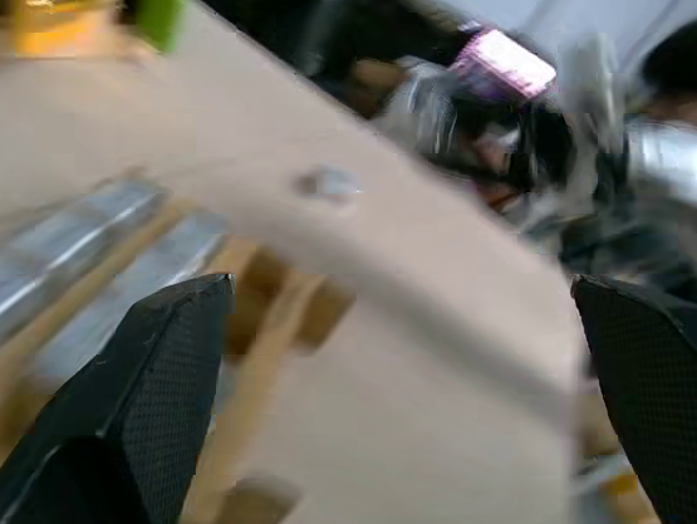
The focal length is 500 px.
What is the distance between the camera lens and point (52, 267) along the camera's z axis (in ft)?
0.726

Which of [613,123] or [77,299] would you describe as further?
[613,123]

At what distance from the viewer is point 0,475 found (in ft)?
0.178

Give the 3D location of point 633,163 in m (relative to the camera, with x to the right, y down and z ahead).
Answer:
(0.175, -0.060, 0.299)

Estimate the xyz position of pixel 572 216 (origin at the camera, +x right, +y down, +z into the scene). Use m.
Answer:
(0.145, -0.029, 0.318)

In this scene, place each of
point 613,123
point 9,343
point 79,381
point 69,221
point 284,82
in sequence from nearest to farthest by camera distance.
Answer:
1. point 79,381
2. point 9,343
3. point 69,221
4. point 613,123
5. point 284,82

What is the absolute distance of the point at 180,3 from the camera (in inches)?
19.41

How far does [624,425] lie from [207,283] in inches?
3.09

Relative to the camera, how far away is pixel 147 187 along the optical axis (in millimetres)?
295

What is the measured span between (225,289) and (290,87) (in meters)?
0.677

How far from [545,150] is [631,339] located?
10.15 inches

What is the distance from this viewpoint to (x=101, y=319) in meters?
0.205

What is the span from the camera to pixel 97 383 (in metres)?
0.063

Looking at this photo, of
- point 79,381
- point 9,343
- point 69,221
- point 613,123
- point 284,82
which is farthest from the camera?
point 284,82

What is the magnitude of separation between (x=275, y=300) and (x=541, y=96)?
0.698 ft

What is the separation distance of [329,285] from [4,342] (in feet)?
0.560

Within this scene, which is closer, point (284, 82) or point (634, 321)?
point (634, 321)

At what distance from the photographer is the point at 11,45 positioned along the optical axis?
15.53 inches

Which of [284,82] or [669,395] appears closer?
[669,395]

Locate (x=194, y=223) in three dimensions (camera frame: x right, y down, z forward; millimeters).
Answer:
(-89, -23, 288)

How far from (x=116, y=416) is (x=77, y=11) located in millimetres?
472

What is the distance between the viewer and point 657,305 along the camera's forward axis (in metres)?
0.078

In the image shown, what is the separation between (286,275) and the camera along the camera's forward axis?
1.007 ft
